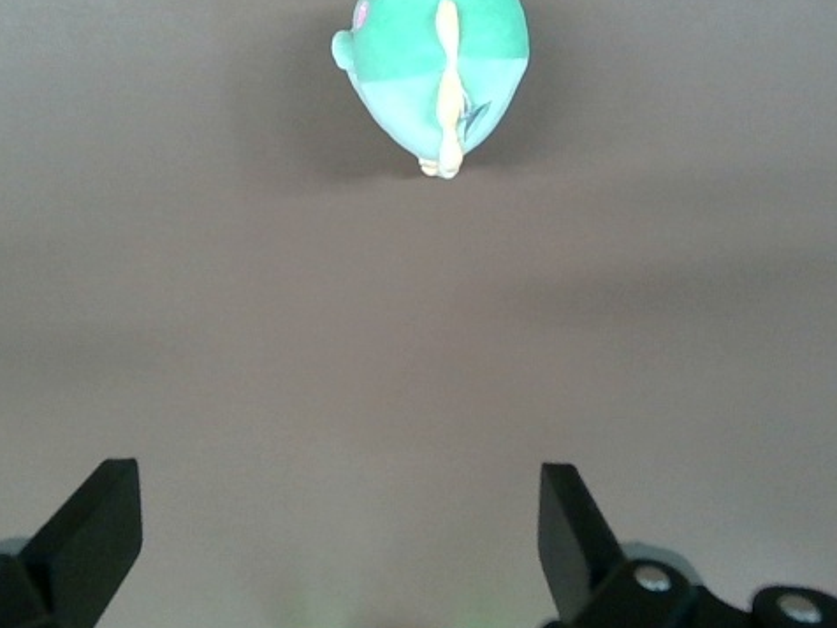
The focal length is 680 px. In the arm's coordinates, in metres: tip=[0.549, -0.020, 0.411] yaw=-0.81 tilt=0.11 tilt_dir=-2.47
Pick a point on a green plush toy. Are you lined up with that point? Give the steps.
Green plush toy: pixel (431, 53)
Spot straight below the gripper: (377, 193)
Error right in the image ≈ 0.033 m
Error up in the image ≈ 0.107 m
Image right, in the arm's axes = (cos(yaw), sin(yaw)) = (cos(-0.81), sin(-0.81)) = (0.689, -0.724)
Image up, in the arm's axes = (-sin(yaw), cos(yaw)) = (0.724, 0.689)
Move = error right × image right + error up × image up = 0.033 × (0.689, -0.724) + 0.107 × (0.724, 0.689) = (0.100, 0.050) m
Goal = tip + move = (0.549, -0.020) + (0.100, 0.050) = (0.649, 0.030) m
Distance to move = √(0.100² + 0.050²) = 0.112 m
Lined up (within 0.02 m)? 0.112 ≥ 0.02, so no
